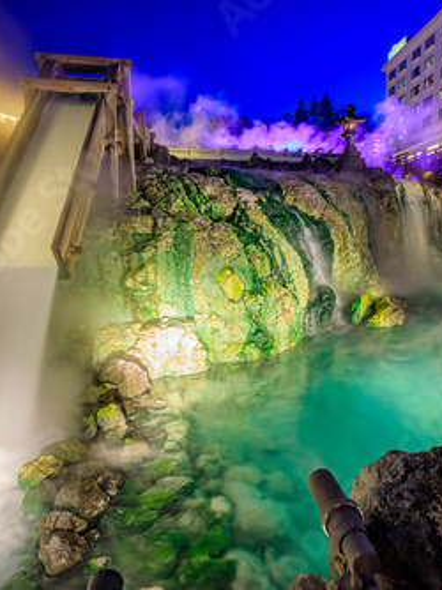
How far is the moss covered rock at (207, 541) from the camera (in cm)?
397.9
